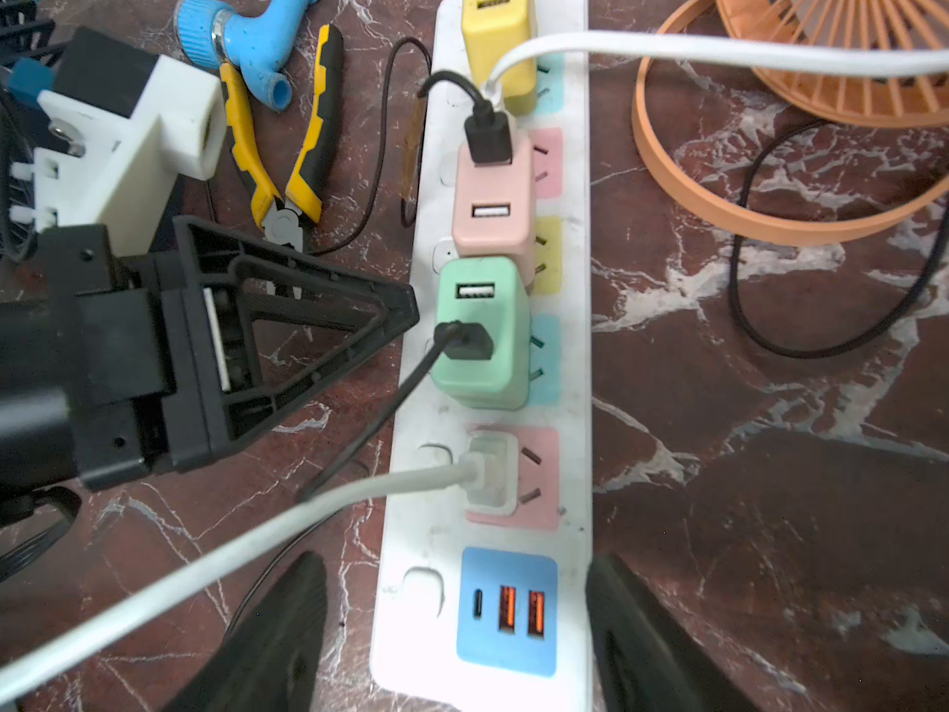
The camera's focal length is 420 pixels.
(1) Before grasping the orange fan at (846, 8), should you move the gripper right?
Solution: Yes
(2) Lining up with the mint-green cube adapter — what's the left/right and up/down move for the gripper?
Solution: Right 9 millimetres, up 35 millimetres
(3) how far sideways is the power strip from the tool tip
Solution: Right 9 millimetres
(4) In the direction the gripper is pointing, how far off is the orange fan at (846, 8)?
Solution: 139 millimetres
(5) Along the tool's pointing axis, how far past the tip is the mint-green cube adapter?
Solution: 74 millimetres
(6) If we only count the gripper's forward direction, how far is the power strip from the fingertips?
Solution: 23 millimetres
